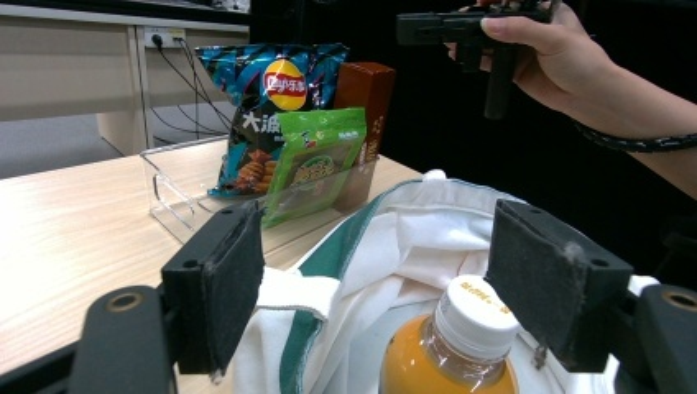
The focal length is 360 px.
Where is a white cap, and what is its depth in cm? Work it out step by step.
Pixel: (477, 325)
Edges: (446, 291), (507, 352)
Size in pixels = √((507 - 446)² + (352 - 291)²) = 86 px
True size ≈ 3.3 cm
Distance from the camera = focal length · true size / size in pixels = 360 · 3.3 / 86 = 13.8 cm
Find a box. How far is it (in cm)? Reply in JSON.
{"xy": [367, 77], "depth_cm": 40.2}
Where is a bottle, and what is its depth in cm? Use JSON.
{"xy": [446, 353], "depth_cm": 14.3}
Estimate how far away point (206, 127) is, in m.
2.216
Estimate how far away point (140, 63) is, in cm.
148.7
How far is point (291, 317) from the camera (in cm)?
20.8
